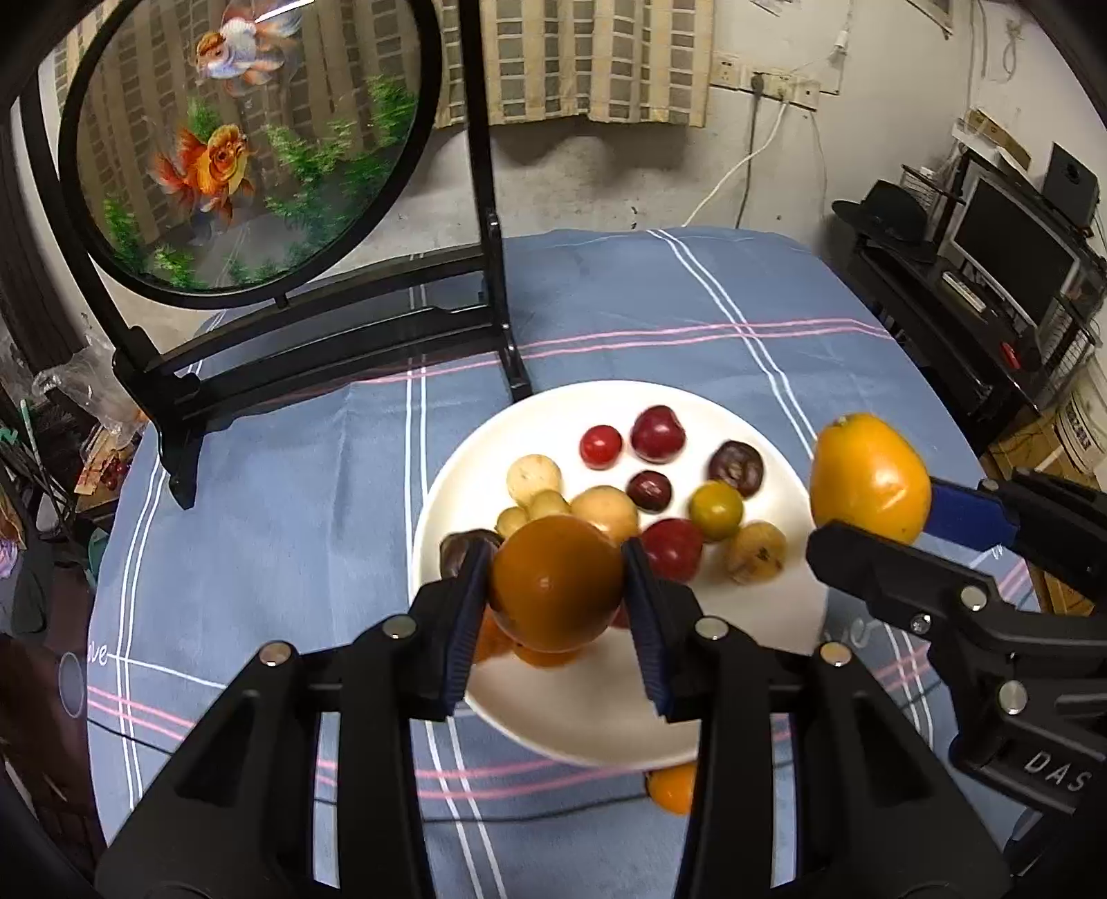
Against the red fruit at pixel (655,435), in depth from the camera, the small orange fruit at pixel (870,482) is closer.
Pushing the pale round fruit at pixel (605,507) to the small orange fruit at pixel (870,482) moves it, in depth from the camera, closer
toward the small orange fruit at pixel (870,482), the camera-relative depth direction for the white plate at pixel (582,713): closer
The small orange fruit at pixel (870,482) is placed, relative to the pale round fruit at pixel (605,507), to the right in this shot.
